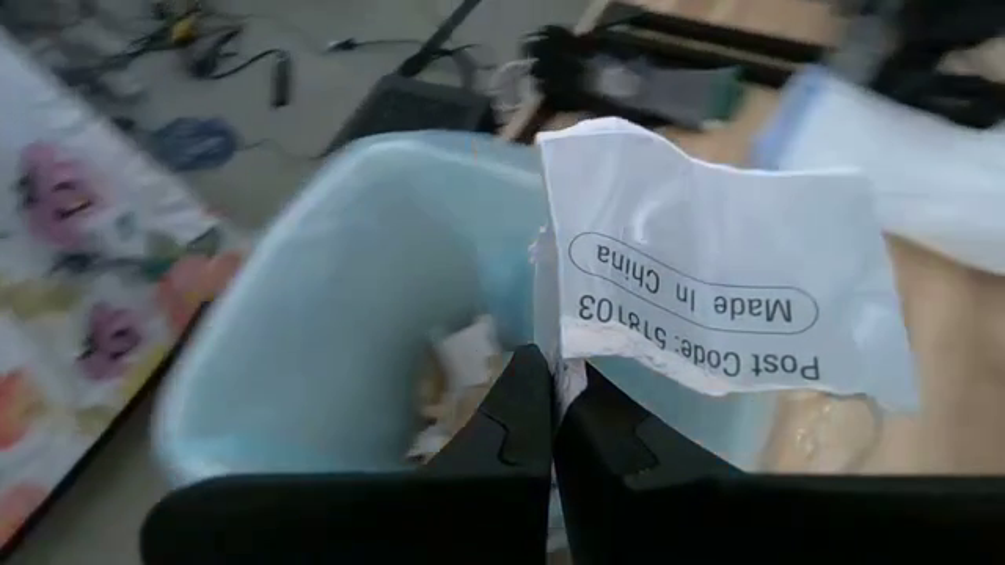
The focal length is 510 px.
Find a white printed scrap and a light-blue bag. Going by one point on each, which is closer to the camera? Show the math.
White printed scrap: at (715, 275), depth ≈ 9.1 cm
Light-blue bag: at (299, 338), depth ≈ 27.2 cm
Compare the depths: 9.1 < 27.2
Answer: white printed scrap
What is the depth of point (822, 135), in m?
0.572
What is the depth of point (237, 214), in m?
1.598
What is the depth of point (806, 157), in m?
0.561
